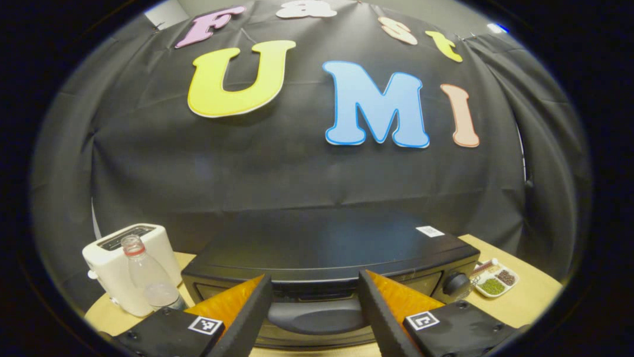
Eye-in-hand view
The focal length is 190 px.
Is the surface at (256, 53) less than 0.29 m from the camera? Answer: no
Estimate depth: the surface at (190, 269). (in m) Answer: 0.139 m
depth of the surface at (164, 203)
(in m) Answer: 0.428 m
What's the depth of the surface at (344, 171) in this frame? (in m) Answer: 0.500 m
